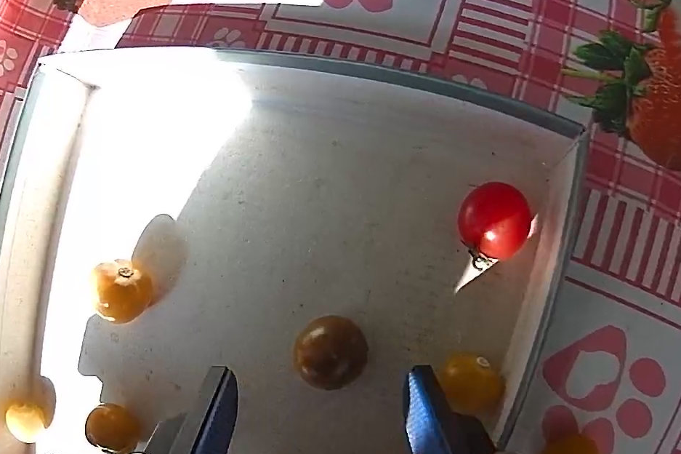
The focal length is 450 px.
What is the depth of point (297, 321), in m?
0.148
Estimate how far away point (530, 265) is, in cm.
12.5
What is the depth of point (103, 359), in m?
0.175
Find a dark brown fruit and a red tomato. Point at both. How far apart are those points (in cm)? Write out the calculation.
Dark brown fruit: at (331, 351), depth ≈ 12.9 cm
Red tomato: at (495, 218), depth ≈ 11.5 cm
Difference across the image ≈ 5.8 cm
Depth difference = 12.9 − 11.5 = 1.4 cm
Total distance = √(difference across the image² + depth difference²) = √(5.8² + 1.4²) = 6.0 cm
